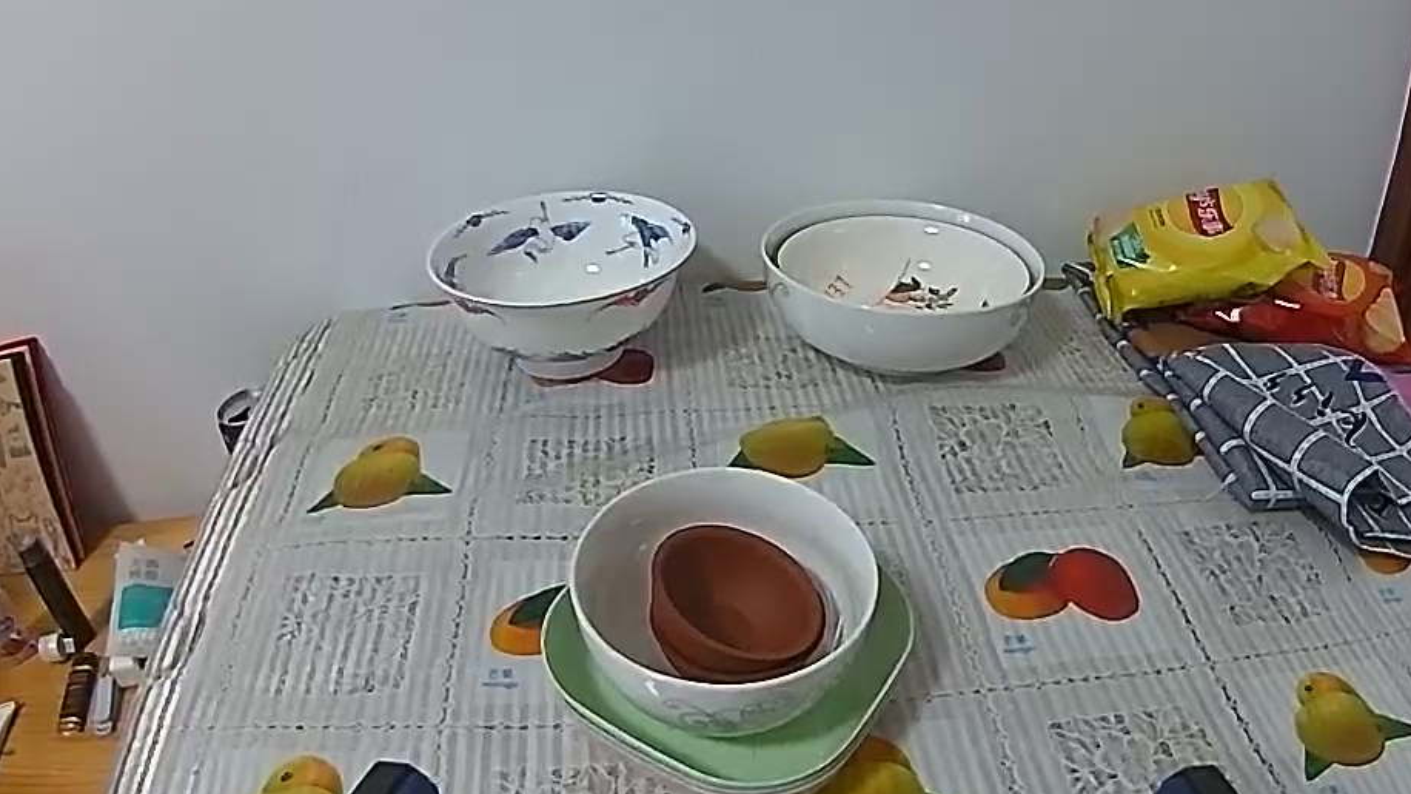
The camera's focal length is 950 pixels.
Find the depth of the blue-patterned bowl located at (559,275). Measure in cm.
66.7 centimeters

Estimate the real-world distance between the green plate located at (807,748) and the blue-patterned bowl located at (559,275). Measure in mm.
445 millimeters

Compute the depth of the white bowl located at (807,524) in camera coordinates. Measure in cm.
41.0 centimeters

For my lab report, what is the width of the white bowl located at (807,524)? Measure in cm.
12.1 centimeters

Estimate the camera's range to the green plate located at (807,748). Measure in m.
0.359 meters

